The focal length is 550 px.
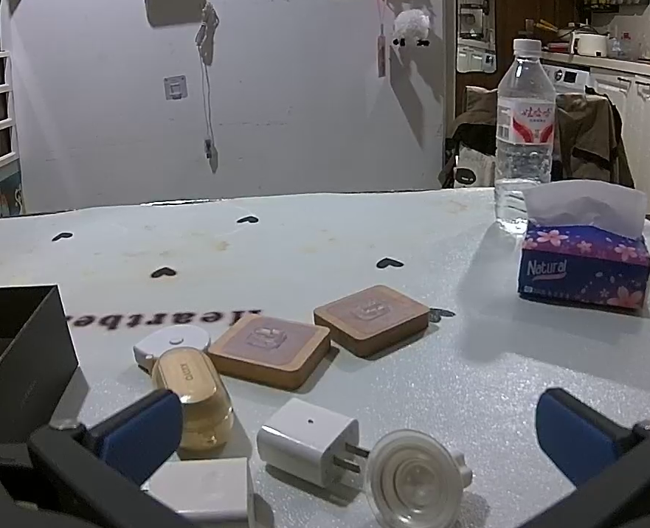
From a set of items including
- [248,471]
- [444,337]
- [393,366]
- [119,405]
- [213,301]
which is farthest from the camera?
[213,301]

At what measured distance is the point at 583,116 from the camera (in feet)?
3.979

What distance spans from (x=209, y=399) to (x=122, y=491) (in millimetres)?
246

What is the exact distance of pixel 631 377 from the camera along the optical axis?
350 millimetres

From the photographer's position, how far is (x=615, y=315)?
43.4 centimetres

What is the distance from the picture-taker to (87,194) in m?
1.376

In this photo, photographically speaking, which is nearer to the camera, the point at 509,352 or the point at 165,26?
the point at 509,352

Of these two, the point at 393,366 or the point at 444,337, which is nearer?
the point at 393,366

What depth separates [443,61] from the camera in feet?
4.178

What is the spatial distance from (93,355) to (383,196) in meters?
0.481

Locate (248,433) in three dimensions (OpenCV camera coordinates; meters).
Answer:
(-0.049, 0.106, 0.332)

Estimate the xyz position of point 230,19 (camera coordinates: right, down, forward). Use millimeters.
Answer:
(-236, -588, 1225)

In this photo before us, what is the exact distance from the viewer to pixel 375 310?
0.441 meters

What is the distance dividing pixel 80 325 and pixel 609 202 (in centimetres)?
49.1

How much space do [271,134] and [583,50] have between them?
2086mm

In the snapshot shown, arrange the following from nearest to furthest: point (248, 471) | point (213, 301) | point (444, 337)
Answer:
1. point (248, 471)
2. point (444, 337)
3. point (213, 301)

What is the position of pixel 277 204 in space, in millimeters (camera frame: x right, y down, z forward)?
(-67, -83, 769)

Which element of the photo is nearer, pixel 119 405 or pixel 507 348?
pixel 119 405

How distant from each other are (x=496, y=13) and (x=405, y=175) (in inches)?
93.11

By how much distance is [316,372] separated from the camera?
1.289ft

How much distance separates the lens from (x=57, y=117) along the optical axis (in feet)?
4.278

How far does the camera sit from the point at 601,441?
90 millimetres

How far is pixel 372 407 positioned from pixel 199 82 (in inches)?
44.67
